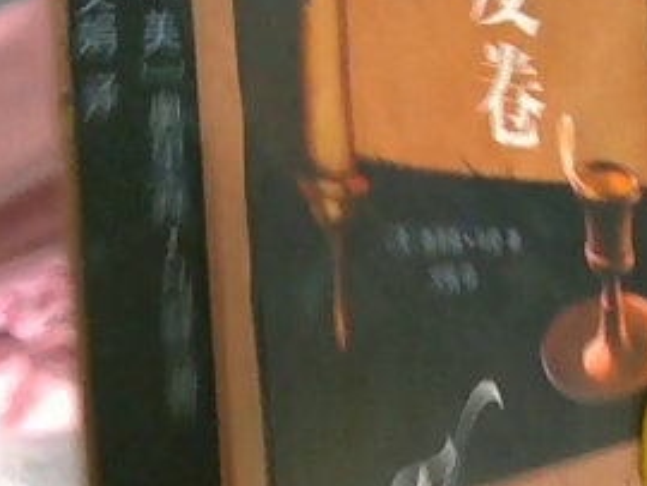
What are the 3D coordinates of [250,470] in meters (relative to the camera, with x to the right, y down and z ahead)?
(-0.007, 0.022, 0.089)

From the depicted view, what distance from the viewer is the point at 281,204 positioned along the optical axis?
97 mm

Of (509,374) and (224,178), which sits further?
(509,374)

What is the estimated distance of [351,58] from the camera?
0.11 m

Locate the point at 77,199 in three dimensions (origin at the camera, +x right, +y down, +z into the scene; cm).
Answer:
(-2.1, -0.4, 8.4)

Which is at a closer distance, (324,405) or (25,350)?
(324,405)

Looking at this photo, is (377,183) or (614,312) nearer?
(377,183)

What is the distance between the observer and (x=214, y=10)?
8.9cm

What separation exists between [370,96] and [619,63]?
6.0cm

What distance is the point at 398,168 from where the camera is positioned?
0.11 meters

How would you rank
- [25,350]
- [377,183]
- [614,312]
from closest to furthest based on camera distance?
[377,183], [614,312], [25,350]

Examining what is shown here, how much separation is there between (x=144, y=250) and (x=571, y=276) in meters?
0.07

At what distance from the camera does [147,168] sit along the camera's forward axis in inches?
3.38

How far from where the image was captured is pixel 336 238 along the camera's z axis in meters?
0.10

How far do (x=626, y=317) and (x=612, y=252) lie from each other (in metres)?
0.01

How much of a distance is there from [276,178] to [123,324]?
0.02 meters

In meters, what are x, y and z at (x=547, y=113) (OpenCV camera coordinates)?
(0.032, -0.019, 0.135)

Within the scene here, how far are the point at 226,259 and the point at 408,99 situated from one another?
0.04m

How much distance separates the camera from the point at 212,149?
0.09 metres

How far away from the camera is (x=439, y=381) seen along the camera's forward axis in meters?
0.12

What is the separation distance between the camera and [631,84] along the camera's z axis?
0.502 ft

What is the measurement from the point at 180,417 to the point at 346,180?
0.110ft

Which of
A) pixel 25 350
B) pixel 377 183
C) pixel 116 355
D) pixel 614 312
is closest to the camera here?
pixel 116 355
